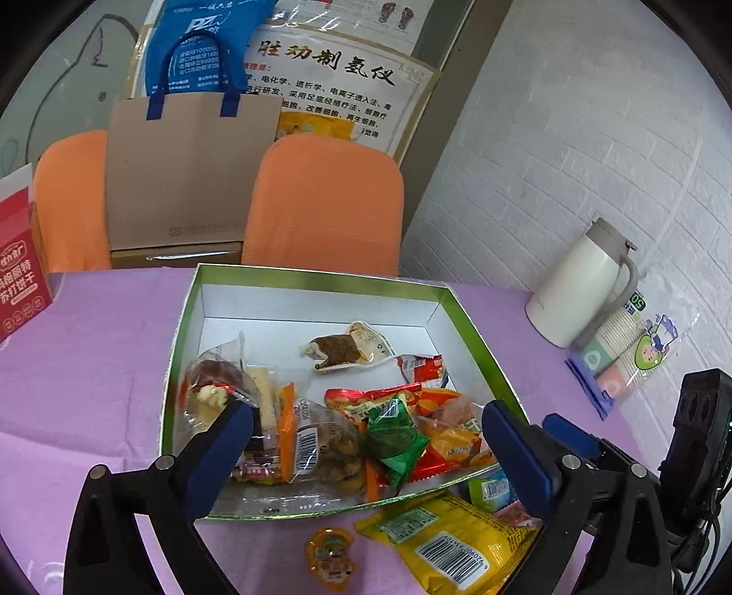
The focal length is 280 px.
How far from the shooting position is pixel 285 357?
0.267m

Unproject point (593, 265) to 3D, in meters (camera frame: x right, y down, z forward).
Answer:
(0.398, -0.100, 0.373)

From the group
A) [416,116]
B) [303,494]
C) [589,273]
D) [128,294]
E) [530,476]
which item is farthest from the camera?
[416,116]

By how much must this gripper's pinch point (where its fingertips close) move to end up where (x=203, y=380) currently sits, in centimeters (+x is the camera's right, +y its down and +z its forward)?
(-9.7, 0.0, 1.4)

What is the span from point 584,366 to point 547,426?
34.7 centimetres

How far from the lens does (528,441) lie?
7.6cm

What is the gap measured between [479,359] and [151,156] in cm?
72.5

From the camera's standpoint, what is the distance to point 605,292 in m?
0.375

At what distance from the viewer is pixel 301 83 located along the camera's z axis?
59.2cm

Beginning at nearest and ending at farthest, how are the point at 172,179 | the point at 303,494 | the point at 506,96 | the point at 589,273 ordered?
the point at 303,494 → the point at 589,273 → the point at 172,179 → the point at 506,96

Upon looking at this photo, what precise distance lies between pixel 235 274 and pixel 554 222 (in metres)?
0.669

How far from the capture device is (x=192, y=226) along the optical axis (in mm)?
563

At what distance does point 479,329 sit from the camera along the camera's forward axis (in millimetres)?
413

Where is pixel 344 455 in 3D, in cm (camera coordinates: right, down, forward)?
(-1.4, 8.0, 15.6)

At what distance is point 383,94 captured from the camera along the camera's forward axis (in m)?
0.673

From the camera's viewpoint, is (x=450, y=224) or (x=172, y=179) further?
(x=450, y=224)

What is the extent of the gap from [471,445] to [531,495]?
0.148 meters

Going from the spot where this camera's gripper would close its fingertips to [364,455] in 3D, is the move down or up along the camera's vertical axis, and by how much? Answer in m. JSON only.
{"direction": "down", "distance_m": 0.052}

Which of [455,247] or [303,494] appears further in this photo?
[455,247]

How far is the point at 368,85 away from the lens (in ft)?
2.097

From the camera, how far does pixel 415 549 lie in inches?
5.19

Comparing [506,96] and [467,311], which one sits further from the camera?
[506,96]

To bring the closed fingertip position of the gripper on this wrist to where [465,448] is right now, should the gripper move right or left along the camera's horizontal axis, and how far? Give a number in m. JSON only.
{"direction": "right", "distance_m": 0.078}

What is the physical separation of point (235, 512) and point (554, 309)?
1.833 ft

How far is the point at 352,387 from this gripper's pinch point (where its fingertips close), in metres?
0.140

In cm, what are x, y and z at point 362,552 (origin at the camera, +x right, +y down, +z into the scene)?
(-0.4, 17.1, 15.8)

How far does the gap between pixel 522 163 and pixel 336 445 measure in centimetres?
79.4
